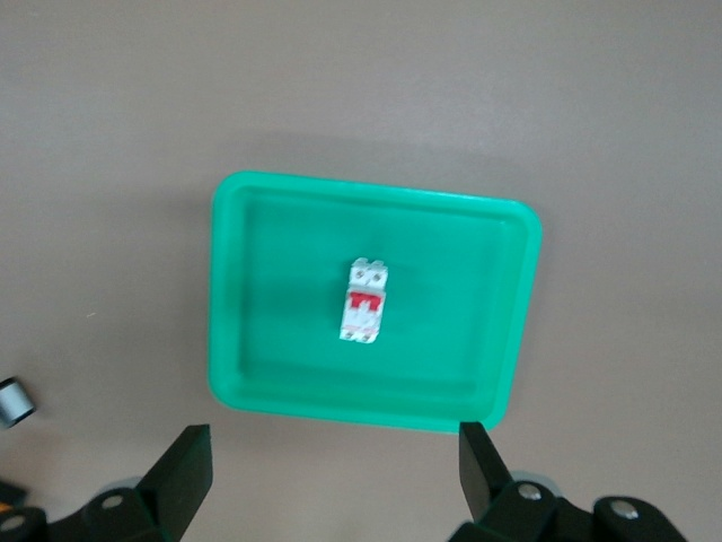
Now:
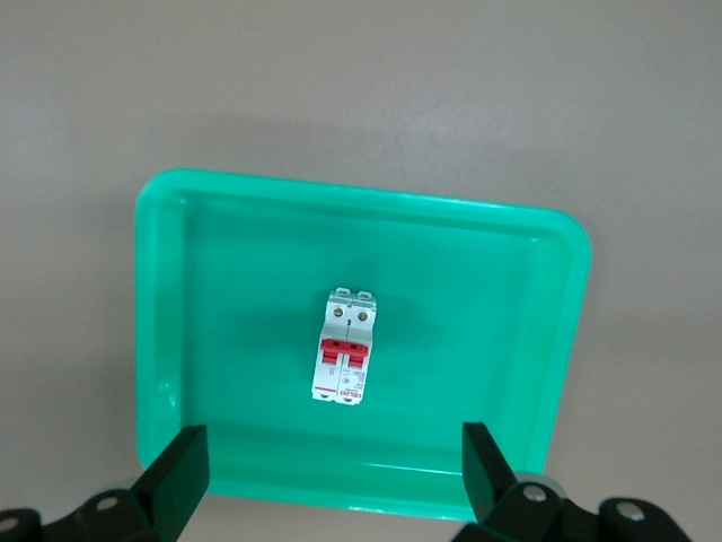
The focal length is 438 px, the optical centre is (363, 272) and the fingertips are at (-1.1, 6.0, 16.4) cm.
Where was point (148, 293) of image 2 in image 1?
[221, 261]
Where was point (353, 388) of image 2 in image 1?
[371, 327]
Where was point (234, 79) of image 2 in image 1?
[281, 104]
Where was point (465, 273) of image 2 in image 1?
[451, 248]
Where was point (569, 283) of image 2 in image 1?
[525, 255]
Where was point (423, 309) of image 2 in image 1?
[421, 274]
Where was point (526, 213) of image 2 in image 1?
[495, 203]
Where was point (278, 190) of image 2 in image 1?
[316, 186]
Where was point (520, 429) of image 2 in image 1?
[492, 365]
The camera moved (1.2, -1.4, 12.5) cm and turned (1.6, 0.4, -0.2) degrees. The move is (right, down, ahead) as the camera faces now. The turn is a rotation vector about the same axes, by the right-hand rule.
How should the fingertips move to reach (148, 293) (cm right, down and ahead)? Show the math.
Match in image 1: (221, 261)
Lens distortion: small
Without the rotation = (221, 261) rotated by (-1.6, -0.4, 0.2) degrees = (218, 273)
Disparity in x = 218 - 148 = 70 px
Pixels from centre = 218 - 363 = -145 px
Depth = (focal length * move right - pixels from centre * move ahead) / disparity = (438 * 1.2 - (-145) * 12.5) / 70 = (525.6 - (-1812.5)) / 70 = 2338.1 / 70 = 33.4 cm
Right of the camera ~ -16.6 cm
Down from the camera ~ 1.6 cm
Offset = (right, down, depth) - fingertips = (-16.6, 1.6, 33.4) - (-1.1, 6.0, 16.4) = (-15.5, -4.4, 17.0) cm
Would closing now pinch that exact spot? no
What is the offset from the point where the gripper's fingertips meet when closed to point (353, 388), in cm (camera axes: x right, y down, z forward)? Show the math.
Match in image 1: (371, 327)
Lens distortion: small
Without the rotation = (371, 327) rotated by (-1.6, -0.4, 0.2) degrees = (368, 339)
Disparity in y = 339 - 388 = -49 px
Pixels from centre = 339 - 272 = 67 px
Depth = (focal length * move down - pixels from centre * move ahead) / disparity = (438 * (-1.4) - 67 * 12.5) / (-49) = (-613.2 - 837.5) / (-49) = -1450.7 / (-49) = 29.6 cm
Right of the camera = (x - centre x) * depth / focal length = (353 - 363) * 29.6 / 438 = -0.7 cm
Down from the camera = (y - centre y) * depth / focal length = (388 - 272) * 29.6 / 438 = 7.8 cm
Offset = (right, down, depth) - fingertips = (-0.7, 7.8, 29.6) - (-1.1, 6.0, 16.4) = (0.4, 1.8, 13.2) cm
Would closing now pinch that exact spot? no
